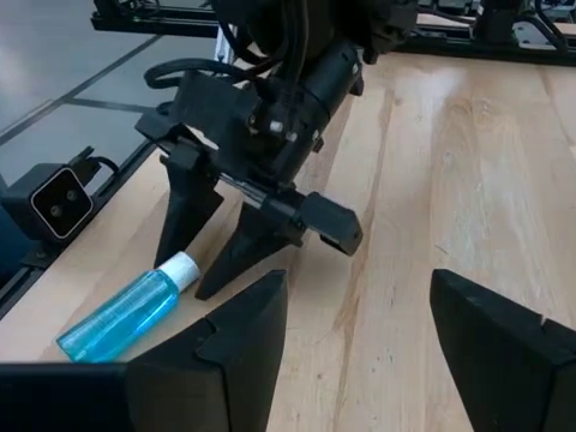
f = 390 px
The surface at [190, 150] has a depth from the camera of 0.272 meters.
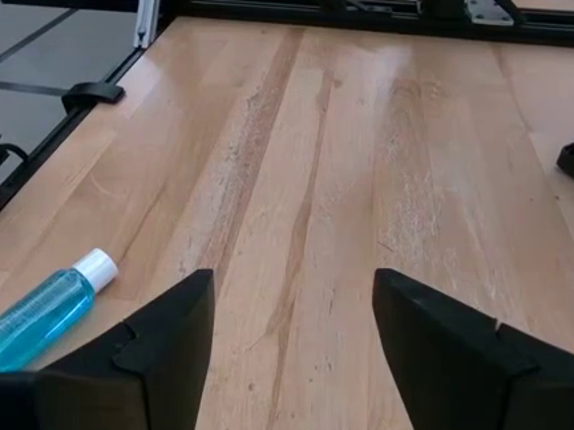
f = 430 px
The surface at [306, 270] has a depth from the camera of 0.288 meters.
